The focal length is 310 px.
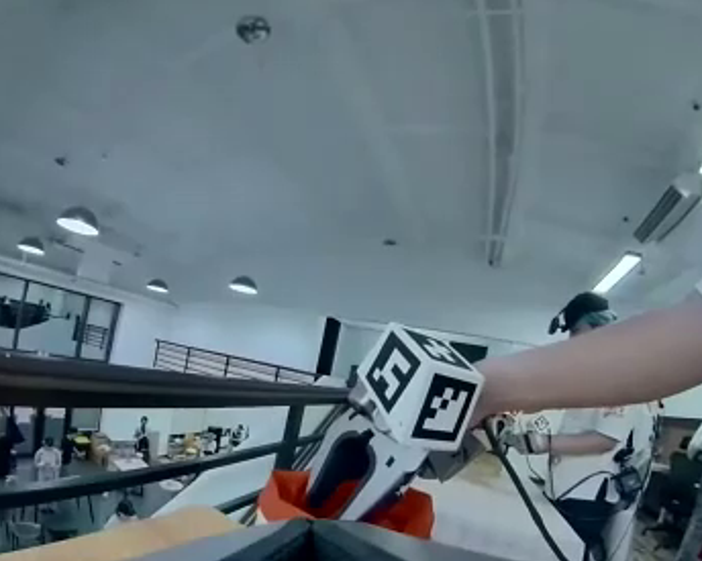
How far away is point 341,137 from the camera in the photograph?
3.425 meters

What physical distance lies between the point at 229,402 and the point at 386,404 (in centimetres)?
64.8

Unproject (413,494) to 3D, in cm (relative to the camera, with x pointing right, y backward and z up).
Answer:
(7.6, -28.3, -22.8)

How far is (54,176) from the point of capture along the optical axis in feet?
11.532

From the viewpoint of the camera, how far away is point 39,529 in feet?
7.023

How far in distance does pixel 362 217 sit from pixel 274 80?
248.3 cm

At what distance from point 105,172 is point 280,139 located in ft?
8.652

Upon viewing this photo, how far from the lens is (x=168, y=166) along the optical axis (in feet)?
12.480

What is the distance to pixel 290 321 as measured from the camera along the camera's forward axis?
6.203m

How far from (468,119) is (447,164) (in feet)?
2.255

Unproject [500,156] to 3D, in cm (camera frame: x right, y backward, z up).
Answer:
(152.7, -313.7, 131.9)

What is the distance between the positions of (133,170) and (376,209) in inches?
136.78

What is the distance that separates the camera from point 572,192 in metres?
3.469

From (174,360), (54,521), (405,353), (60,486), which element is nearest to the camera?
(405,353)

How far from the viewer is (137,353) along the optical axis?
227.57 inches

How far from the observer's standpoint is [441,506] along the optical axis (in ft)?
2.580

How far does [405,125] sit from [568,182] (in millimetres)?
1945

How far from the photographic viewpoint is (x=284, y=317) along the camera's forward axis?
6.234 metres

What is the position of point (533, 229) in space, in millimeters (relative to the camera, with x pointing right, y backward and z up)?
(2625, -4371, 829)

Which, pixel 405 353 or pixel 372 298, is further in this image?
pixel 372 298

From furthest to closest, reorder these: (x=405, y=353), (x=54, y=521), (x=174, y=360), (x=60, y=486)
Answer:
(x=174, y=360)
(x=54, y=521)
(x=60, y=486)
(x=405, y=353)

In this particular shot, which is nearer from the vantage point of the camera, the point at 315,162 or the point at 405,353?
the point at 405,353
